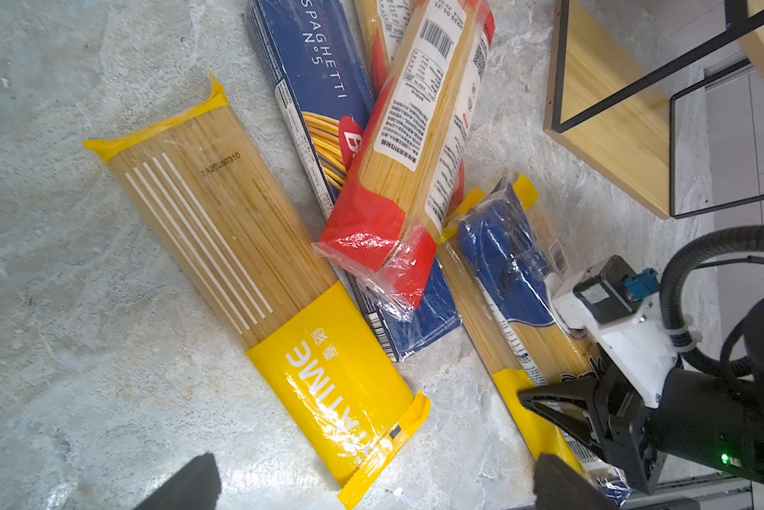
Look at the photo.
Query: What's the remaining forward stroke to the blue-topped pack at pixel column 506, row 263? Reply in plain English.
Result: The remaining forward travel before the fingers are even with the blue-topped pack at pixel column 506, row 263 is 16.6 cm.
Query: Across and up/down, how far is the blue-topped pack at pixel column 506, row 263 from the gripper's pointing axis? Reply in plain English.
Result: In the gripper's own frame, pointing the fingers straight at the blue-topped pack at pixel column 506, row 263 calls for a shift of 9.4 cm to the right and 2.3 cm down.
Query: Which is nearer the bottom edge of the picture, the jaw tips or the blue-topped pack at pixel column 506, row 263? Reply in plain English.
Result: The jaw tips are nearer the bottom of the picture than the blue-topped pack at pixel column 506, row 263.
